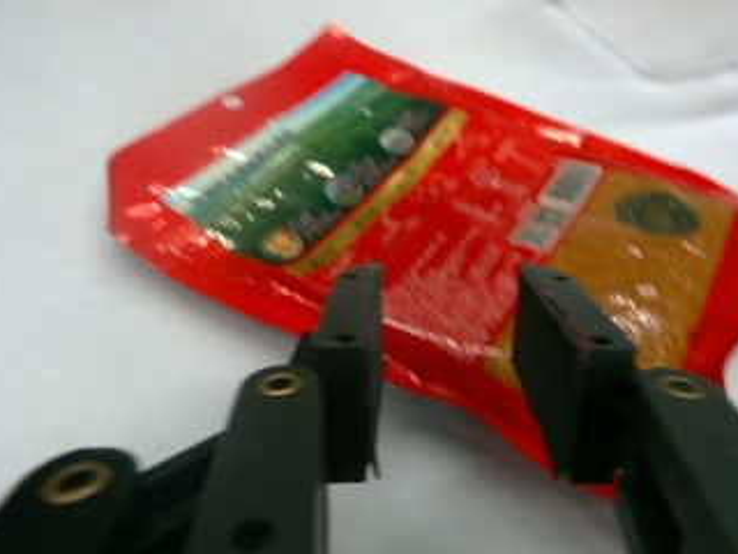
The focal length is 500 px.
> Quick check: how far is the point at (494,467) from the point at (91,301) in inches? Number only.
5.6
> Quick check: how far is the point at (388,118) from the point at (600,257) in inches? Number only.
4.3
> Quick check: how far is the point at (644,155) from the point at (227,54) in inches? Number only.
8.5
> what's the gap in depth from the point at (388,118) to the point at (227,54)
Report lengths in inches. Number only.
2.1
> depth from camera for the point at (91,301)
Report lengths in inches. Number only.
6.9
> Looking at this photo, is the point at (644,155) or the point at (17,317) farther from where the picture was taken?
point at (644,155)
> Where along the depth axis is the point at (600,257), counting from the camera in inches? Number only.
6.4
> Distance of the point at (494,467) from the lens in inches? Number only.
5.3
